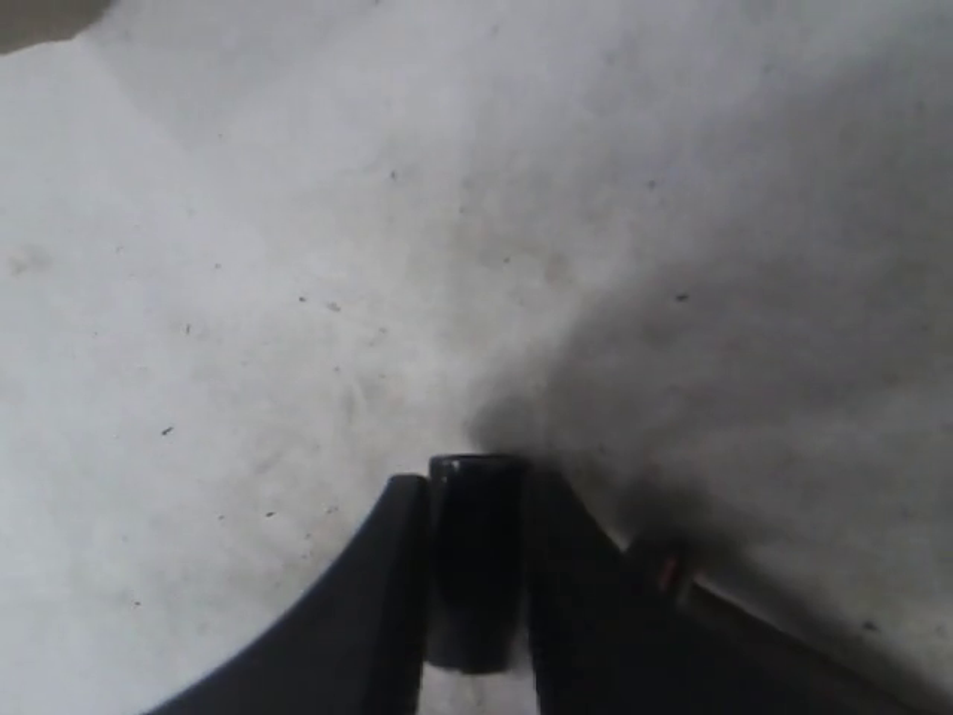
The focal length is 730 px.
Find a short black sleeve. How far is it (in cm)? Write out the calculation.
Position in the image: (477, 572)
Edge pixels: (476, 674), (480, 455)
Apparent size = sqrt((480 - 476)**2 + (674 - 455)**2) = 219 px
True size ~ 3.3 cm
Depth = focal length * true size / apparent size = 730 * 3.3 / 219 = 11.0 cm
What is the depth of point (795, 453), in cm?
10.6
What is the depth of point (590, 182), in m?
0.105
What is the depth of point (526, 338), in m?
0.122
